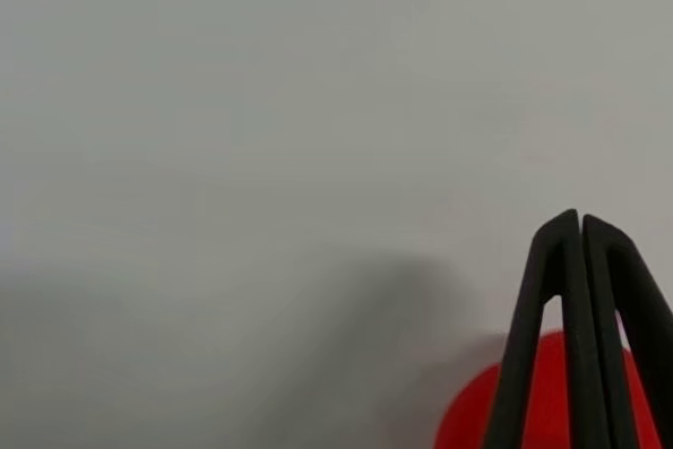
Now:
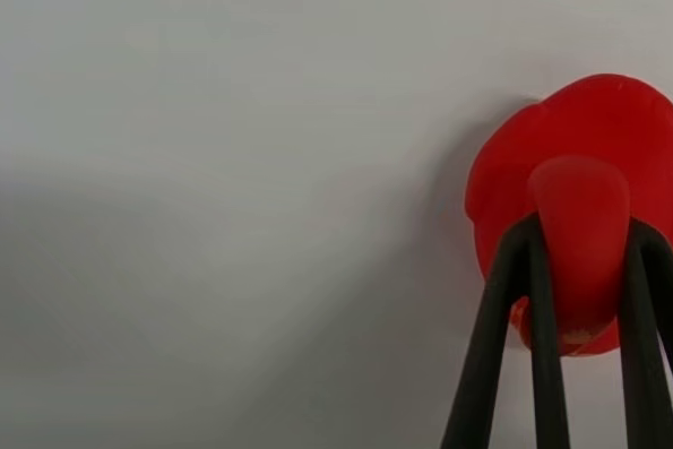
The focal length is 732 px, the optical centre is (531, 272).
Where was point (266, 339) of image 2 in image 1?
out of view
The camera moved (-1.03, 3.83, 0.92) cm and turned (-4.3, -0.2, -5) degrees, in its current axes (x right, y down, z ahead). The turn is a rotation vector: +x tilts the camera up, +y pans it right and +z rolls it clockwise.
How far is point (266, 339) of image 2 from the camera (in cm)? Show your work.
Match in image 1: out of view, so can't triangulate
Depth by eye ~ 14.8 cm
